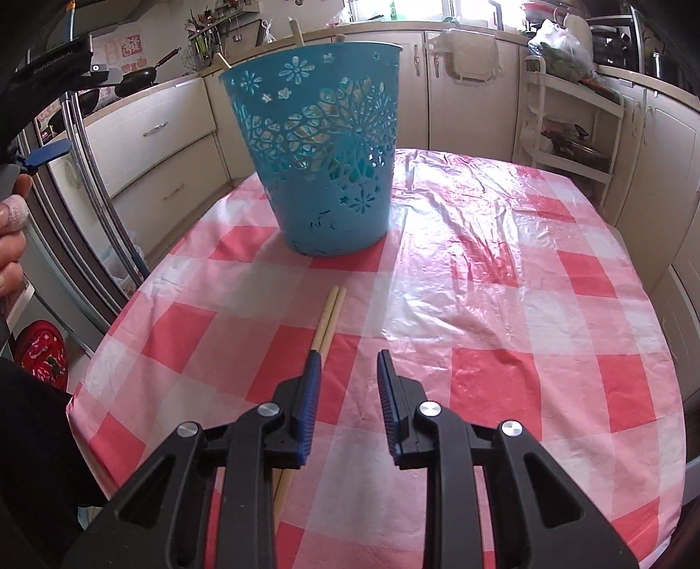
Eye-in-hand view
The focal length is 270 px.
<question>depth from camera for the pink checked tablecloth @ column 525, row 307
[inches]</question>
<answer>approx. 6.2 in</answer>
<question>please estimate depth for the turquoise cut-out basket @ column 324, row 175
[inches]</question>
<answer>approx. 6.3 in</answer>
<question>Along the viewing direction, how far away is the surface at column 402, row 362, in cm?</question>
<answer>approx. 14.4 cm</answer>
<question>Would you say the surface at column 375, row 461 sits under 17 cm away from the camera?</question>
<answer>yep</answer>
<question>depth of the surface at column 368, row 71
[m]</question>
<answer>approx. 0.115 m</answer>
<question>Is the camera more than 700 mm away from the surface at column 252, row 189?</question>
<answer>nope</answer>
